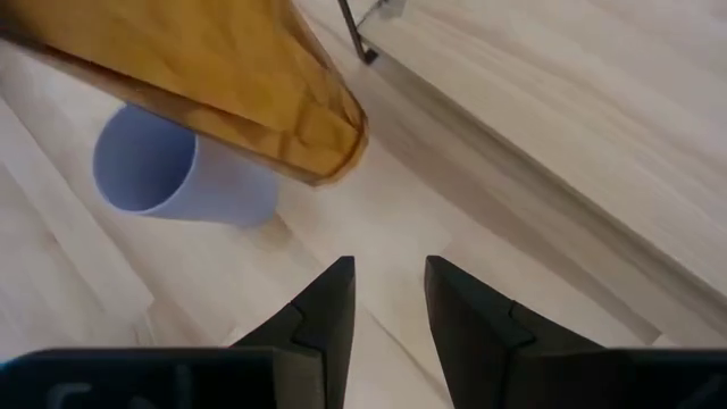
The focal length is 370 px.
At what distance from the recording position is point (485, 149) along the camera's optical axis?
310 mm

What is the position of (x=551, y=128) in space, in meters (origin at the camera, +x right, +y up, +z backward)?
(0.134, 0.056, -0.259)

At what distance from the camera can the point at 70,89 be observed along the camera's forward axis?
0.420 m

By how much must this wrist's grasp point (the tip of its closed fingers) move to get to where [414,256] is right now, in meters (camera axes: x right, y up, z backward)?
(0.033, -0.021, -0.197)

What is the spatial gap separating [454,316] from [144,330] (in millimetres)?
356

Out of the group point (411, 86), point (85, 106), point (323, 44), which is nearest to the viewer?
point (411, 86)

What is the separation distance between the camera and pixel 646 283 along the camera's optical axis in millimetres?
268

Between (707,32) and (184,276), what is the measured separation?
1.478 feet

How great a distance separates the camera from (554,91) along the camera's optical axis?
26.3 centimetres

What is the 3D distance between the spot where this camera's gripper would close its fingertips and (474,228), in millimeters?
208

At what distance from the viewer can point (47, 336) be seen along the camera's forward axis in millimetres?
367

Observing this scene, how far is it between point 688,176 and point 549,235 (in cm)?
9.2

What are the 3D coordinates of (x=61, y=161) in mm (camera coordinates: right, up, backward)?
(-329, 51, -404)

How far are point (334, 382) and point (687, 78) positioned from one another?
30.9 centimetres

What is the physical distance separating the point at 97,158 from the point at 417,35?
9.80 inches

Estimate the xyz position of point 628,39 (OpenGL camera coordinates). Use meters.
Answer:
(0.189, 0.119, -0.259)

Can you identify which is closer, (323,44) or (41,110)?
(323,44)

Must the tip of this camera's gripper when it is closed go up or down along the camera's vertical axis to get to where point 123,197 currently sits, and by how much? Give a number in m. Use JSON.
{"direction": "up", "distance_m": 0.026}

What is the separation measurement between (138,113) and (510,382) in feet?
0.899

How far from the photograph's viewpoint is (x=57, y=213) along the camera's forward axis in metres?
0.392

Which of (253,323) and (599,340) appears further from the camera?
(253,323)

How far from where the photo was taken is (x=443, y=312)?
9.0 cm

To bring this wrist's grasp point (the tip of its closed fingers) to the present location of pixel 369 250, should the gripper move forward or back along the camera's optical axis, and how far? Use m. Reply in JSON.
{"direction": "forward", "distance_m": 0.205}

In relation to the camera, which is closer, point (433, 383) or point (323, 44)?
point (433, 383)

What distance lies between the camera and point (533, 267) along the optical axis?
28.6 centimetres

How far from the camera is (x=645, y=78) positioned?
0.252 meters

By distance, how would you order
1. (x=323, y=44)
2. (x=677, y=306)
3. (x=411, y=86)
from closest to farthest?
1. (x=677, y=306)
2. (x=411, y=86)
3. (x=323, y=44)
